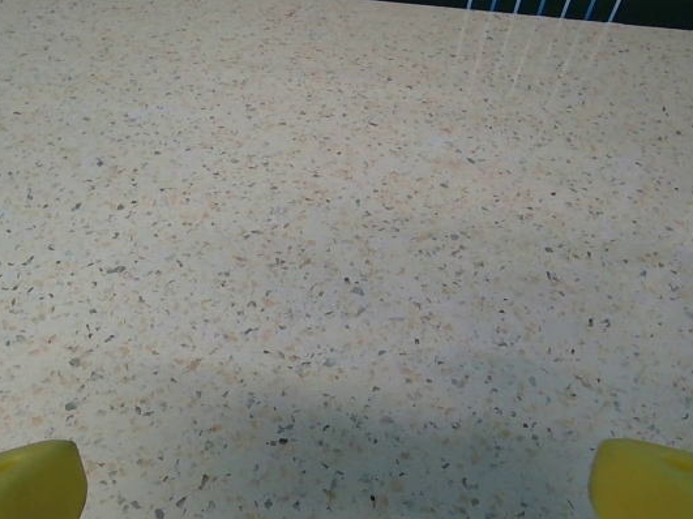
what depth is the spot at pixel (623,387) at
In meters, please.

0.190

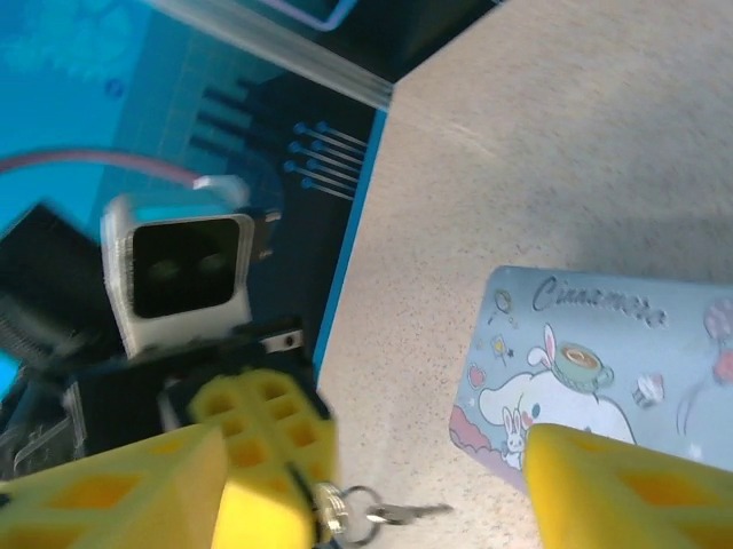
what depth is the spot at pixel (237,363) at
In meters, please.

0.175

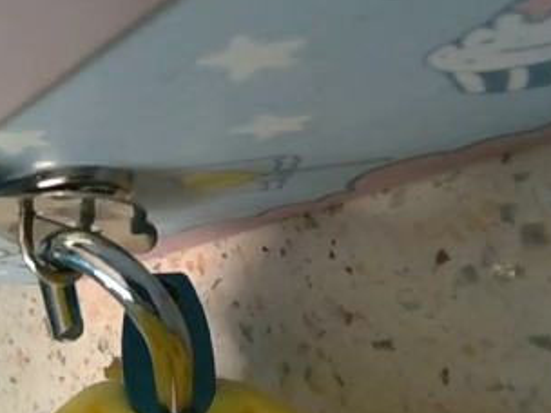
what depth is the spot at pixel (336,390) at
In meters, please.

0.101

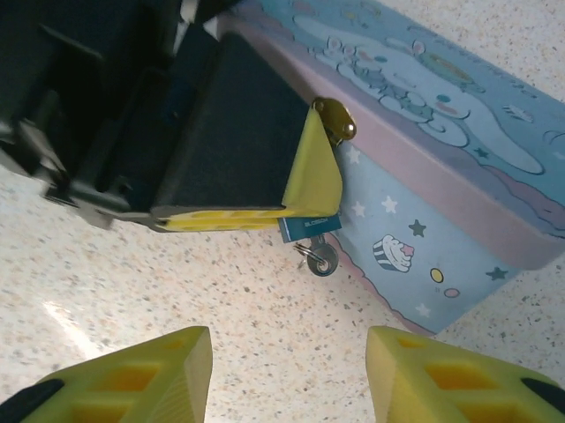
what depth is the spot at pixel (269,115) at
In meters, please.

0.106

